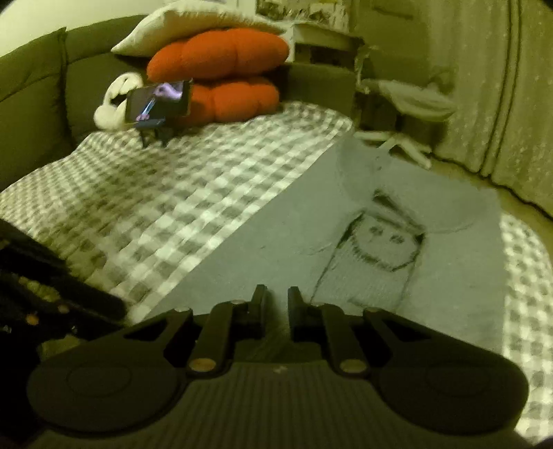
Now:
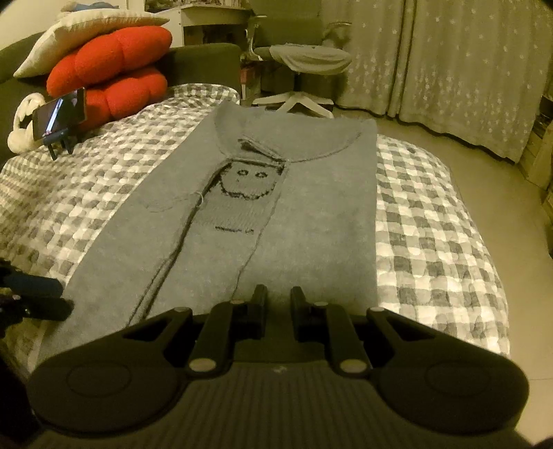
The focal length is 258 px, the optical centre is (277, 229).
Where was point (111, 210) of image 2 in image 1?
[211, 235]
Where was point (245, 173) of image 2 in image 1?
[379, 233]
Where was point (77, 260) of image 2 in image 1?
[159, 290]
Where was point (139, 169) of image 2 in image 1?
[250, 191]
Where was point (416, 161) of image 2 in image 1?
[530, 247]
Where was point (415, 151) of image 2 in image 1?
[529, 234]
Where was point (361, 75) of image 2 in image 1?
[461, 126]
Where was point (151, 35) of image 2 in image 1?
[269, 43]
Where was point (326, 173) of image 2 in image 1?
[462, 253]
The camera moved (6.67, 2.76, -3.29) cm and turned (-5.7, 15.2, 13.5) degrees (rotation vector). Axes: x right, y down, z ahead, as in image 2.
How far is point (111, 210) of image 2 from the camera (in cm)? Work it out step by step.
Match in image 1: (211, 235)
Lens distortion: too large to triangulate
Estimated depth: about 25.5 cm
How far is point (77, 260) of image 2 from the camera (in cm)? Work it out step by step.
Match in image 1: (159, 290)
Lens distortion: too large to triangulate
Estimated depth: about 20.1 cm
